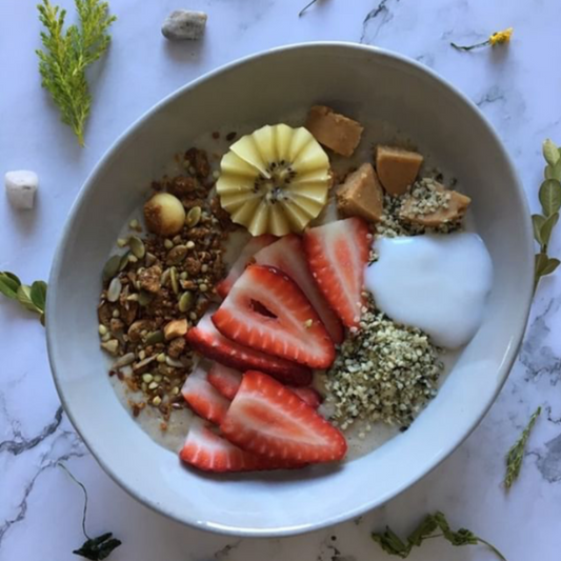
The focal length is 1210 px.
the green leaf sprig at column 93, row 543 depth estimate ... 45 centimeters
the hemp seed pile at column 382, row 373 depth estimate ... 44 centimeters
the red strawberry at column 279, row 424 depth estimate ... 43 centimeters
the white ceramic bowl at column 265, row 102 depth estimate ... 45 centimeters
